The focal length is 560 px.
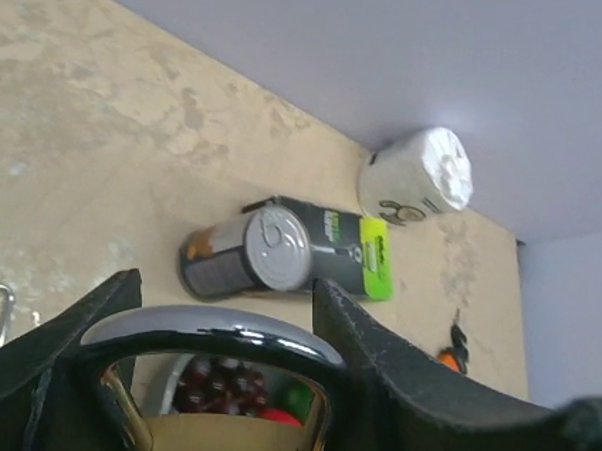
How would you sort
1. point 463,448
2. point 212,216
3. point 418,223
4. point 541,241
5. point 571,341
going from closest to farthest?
point 463,448 < point 212,216 < point 418,223 < point 571,341 < point 541,241

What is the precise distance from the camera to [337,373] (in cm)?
9.9

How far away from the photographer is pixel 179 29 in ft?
1.879

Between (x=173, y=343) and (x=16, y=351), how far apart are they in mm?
26

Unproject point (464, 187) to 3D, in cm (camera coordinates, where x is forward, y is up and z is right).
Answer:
(71.3, 4.8, 20.5)

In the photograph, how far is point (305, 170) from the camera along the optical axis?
683 mm

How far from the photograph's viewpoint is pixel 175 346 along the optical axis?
0.328 feet

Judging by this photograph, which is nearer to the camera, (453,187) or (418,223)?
(453,187)

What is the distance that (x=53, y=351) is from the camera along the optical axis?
0.087 meters

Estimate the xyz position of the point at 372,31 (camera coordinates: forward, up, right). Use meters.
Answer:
(0.569, 0.201, 0.074)

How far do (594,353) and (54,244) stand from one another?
2.853ft

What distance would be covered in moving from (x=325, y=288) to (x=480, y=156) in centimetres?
71.9

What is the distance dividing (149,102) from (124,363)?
0.466m

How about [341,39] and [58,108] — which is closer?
[58,108]

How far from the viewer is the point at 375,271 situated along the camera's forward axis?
0.652 meters

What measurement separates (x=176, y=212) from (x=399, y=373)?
47.4 centimetres

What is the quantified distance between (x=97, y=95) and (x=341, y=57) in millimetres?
268

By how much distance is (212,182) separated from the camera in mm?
575

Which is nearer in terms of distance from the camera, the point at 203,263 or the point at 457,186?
the point at 203,263

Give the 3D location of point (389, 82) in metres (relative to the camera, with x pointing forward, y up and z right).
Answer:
(0.650, 0.167, 0.103)

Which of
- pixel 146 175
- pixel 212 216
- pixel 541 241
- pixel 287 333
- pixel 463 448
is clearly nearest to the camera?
pixel 463 448

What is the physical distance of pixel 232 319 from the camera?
101 mm

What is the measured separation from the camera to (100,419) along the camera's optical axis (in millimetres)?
102
